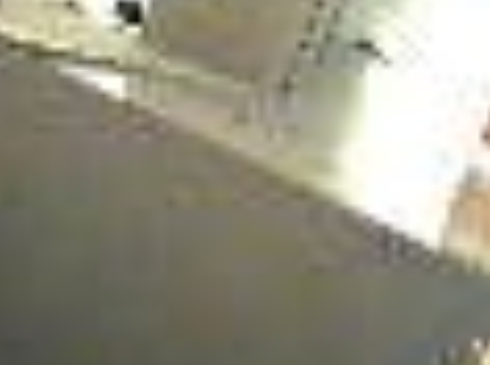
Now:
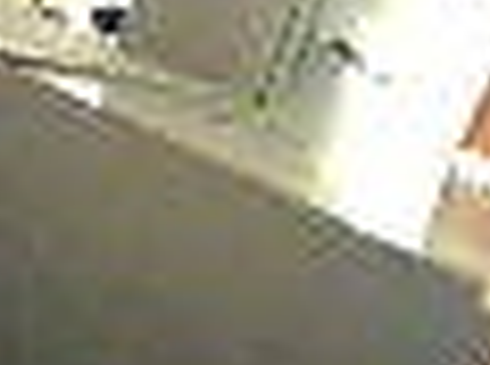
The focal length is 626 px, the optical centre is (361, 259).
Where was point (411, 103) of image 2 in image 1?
[431, 101]
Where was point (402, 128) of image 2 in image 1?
[423, 125]
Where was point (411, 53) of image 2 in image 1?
[432, 52]
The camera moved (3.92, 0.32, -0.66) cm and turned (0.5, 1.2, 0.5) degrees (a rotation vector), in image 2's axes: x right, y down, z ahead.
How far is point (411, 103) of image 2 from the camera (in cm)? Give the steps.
Same point in image 1: (431, 101)
Lens distortion: small
With the camera's turn undone = (431, 101) rotated by (-0.5, -1.2, -0.5) degrees = (416, 107)
Disparity in x = 416 - 411 = 5 px, too small to triangulate
Depth ≈ 323.5 cm
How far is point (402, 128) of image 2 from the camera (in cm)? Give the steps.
Same point in image 1: (423, 125)
Lens distortion: small
With the camera's turn undone = (423, 125) rotated by (-0.5, -1.2, -0.5) degrees = (409, 130)
Disparity in x = 409 - 402 = 7 px, too small to triangulate
Depth ≈ 325.7 cm
